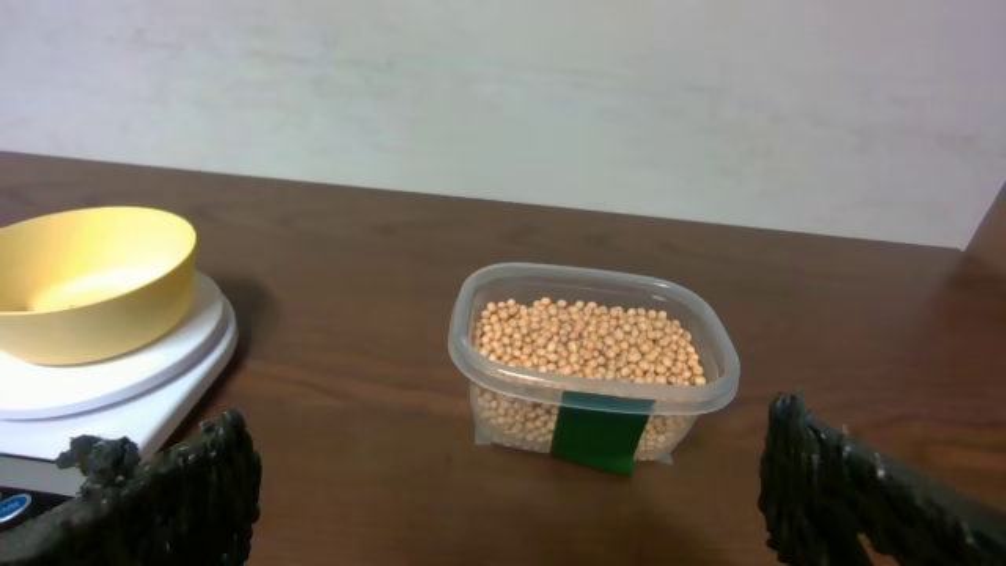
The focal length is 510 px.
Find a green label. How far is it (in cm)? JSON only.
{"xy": [602, 431], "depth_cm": 27.3}
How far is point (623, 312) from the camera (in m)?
0.338
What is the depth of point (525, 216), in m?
0.592
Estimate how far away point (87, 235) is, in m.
0.330
